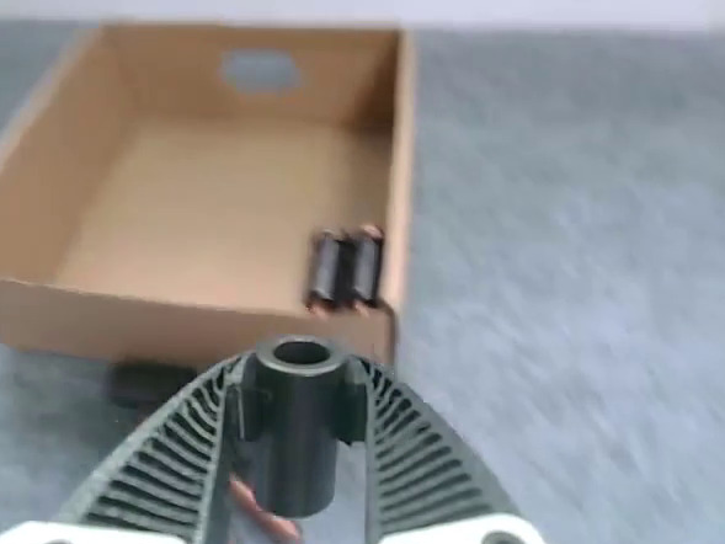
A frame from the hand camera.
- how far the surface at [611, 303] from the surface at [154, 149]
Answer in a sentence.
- The distance separating the surface at [611, 303] and the surface at [154, 149] is roughly 0.278 meters.
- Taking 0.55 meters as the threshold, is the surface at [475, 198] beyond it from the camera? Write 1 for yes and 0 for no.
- 0
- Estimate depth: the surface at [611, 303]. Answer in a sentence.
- The camera sees the surface at [611, 303] at a depth of 0.271 meters.
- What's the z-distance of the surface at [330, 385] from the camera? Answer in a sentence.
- The distance between the lens and the surface at [330, 385] is 0.114 meters.
